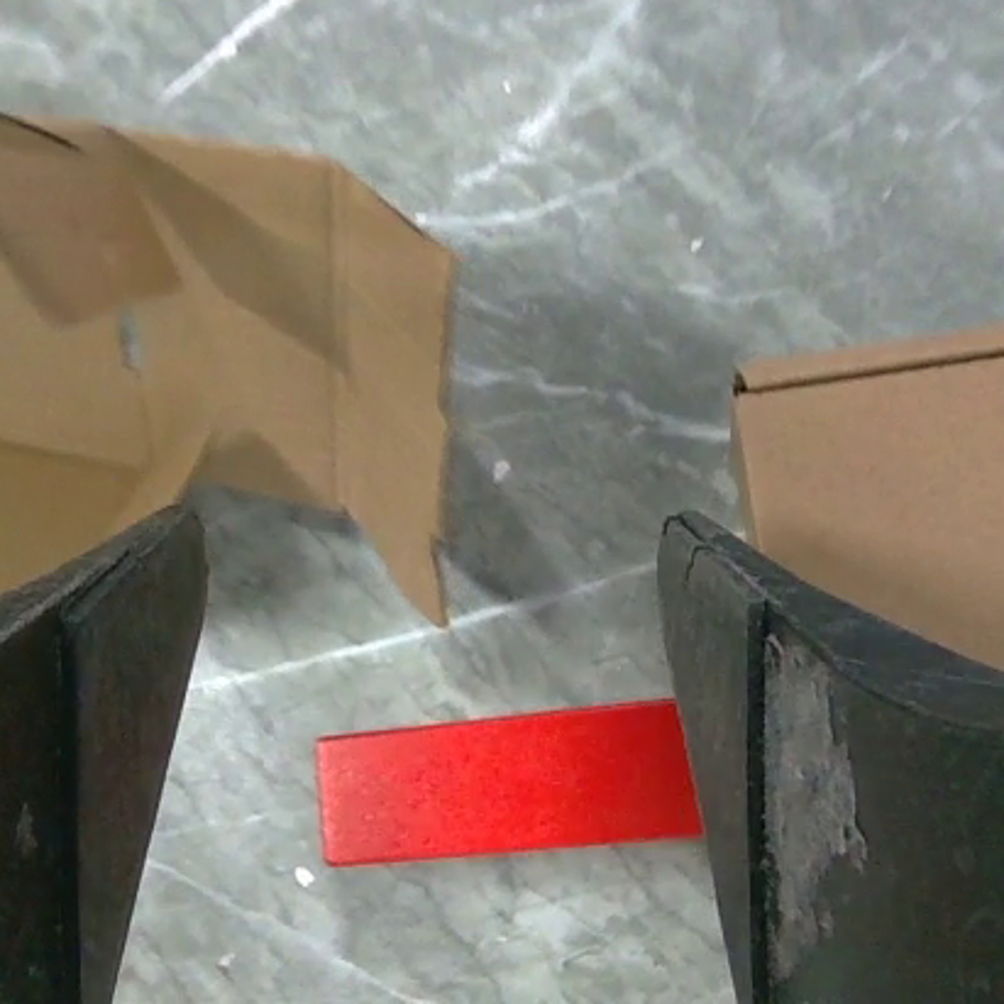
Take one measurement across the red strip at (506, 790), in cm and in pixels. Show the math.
Actual size ≈ 2.7 cm
Edges: (501, 719), (512, 850)
Size in the image = sqrt((512 - 501)^2 + (850 - 719)^2) = 131 px
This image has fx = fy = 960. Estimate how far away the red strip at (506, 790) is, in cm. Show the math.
Depth = focal length * actual size / size in the image = 960 * 2.7 / 131 = 19.8 cm
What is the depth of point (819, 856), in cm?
8.4
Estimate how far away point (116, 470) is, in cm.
24.2
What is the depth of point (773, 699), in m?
0.095
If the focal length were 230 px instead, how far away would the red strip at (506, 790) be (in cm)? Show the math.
Depth = focal length * actual size / size in the image = 230 * 2.7 / 131 = 4.7 cm
